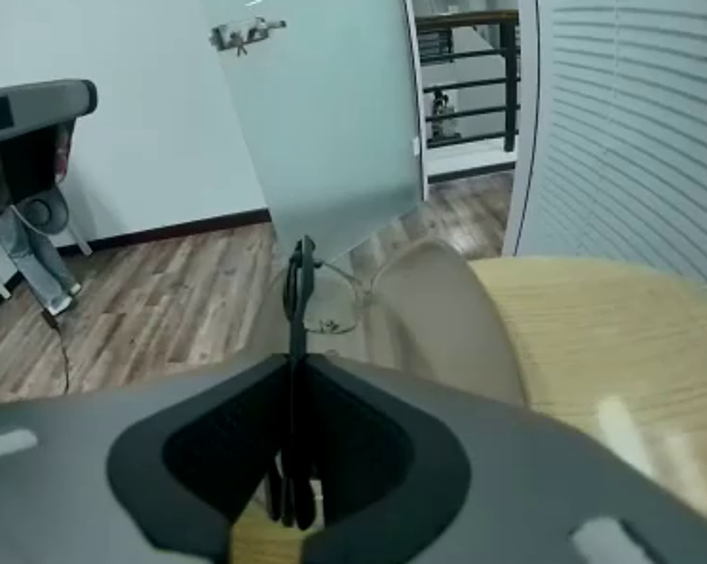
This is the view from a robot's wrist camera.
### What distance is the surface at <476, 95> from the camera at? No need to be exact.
roughly 152 centimetres

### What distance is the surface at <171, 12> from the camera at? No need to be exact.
roughly 79 centimetres

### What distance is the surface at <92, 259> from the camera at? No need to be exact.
roughly 168 centimetres

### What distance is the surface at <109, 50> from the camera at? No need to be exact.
roughly 83 centimetres

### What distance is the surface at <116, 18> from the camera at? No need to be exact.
roughly 73 centimetres

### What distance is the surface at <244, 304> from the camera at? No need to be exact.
roughly 125 centimetres

